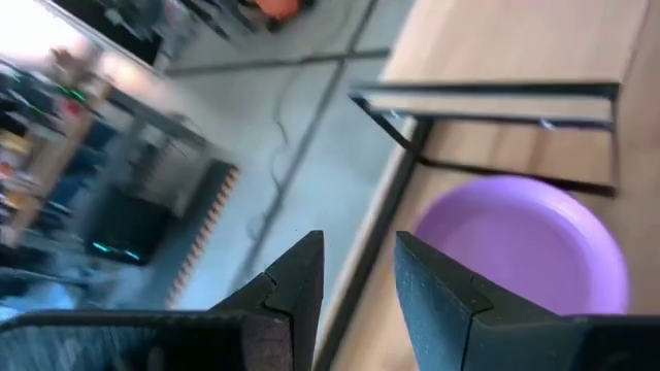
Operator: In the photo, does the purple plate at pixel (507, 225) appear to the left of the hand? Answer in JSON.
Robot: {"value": false}
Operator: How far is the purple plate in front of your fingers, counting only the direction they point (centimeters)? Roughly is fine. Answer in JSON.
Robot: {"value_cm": 22}
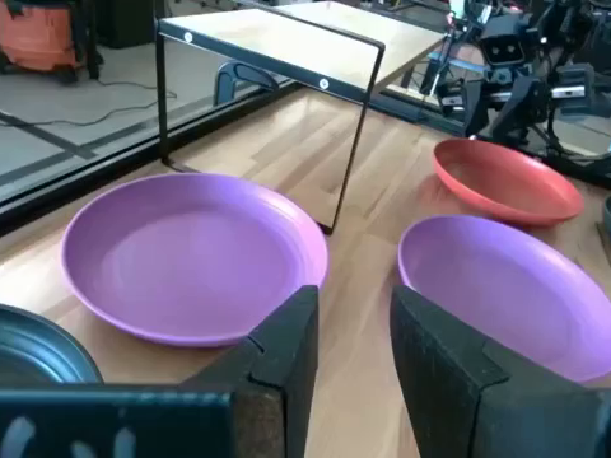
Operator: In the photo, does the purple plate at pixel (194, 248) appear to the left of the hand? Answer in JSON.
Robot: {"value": true}
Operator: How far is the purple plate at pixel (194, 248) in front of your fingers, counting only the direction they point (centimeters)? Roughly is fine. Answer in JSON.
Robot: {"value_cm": 22}
